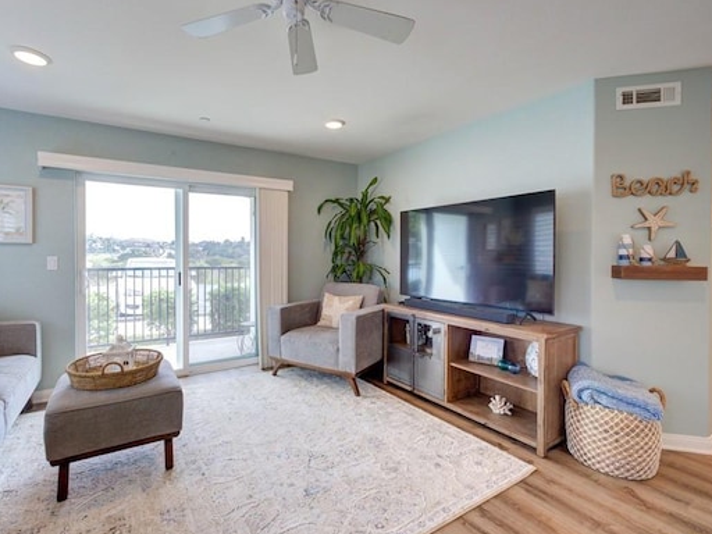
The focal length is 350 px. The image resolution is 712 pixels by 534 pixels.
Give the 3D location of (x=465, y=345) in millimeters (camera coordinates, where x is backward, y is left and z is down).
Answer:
(-2887, -862, 628)

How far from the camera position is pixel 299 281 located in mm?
4093

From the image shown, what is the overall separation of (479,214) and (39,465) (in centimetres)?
326

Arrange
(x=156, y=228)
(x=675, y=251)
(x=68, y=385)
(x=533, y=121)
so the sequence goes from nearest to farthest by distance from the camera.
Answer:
(x=68, y=385)
(x=675, y=251)
(x=533, y=121)
(x=156, y=228)

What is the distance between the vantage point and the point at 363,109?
276 centimetres

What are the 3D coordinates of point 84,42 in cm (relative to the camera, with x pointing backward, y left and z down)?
(-176, 147, -121)

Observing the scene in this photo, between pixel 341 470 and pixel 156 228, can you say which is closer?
pixel 341 470

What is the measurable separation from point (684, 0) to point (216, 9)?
6.93 ft

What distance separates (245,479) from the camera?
186 centimetres

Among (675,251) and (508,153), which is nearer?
(675,251)

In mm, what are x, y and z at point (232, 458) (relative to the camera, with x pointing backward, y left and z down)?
(-2045, 741, 1136)

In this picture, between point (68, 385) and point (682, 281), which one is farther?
point (682, 281)

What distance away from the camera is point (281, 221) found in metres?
3.83

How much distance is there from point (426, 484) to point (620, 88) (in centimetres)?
268

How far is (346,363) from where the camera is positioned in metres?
2.98

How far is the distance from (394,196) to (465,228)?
1293mm

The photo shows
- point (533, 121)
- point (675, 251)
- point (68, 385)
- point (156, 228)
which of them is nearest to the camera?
point (68, 385)

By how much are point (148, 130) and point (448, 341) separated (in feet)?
10.6

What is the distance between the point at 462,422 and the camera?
2.63 metres

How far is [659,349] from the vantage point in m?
2.34

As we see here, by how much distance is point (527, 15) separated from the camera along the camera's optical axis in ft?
5.56

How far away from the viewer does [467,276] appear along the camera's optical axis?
111 inches

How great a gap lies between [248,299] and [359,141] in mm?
2100
